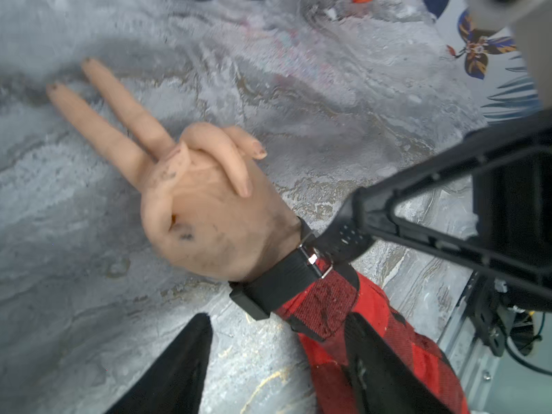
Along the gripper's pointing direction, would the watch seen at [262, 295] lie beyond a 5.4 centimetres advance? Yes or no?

no

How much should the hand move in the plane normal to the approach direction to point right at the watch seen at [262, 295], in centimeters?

left by 1.0 centimetres, down by 2.3 centimetres

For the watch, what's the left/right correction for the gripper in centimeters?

left by 1.0 centimetres

